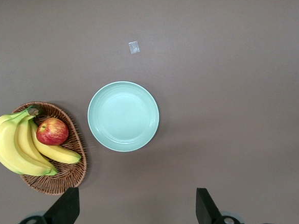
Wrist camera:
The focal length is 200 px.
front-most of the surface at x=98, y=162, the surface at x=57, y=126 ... The surface at x=57, y=126
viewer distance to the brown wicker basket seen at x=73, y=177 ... 576 mm
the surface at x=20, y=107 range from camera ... 527 mm
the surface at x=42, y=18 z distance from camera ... 534 mm
